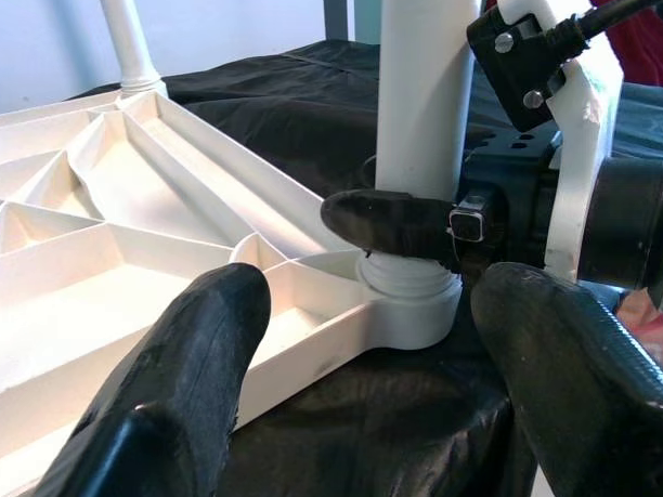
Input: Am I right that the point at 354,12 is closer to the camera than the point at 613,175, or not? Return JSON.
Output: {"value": false}
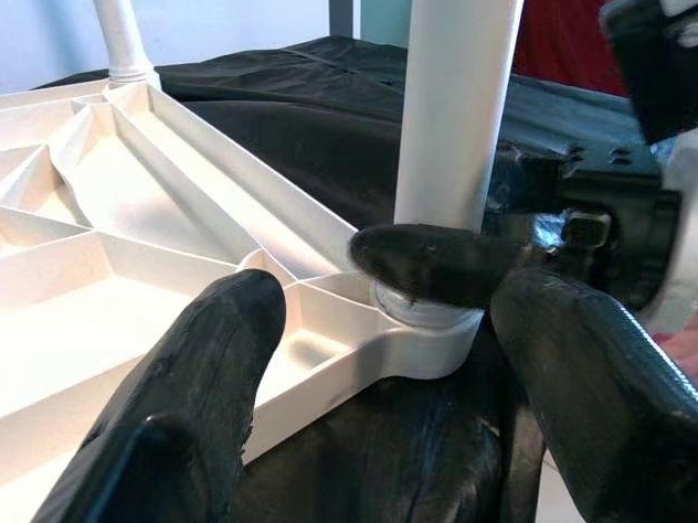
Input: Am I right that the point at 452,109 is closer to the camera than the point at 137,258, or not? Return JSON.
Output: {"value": true}
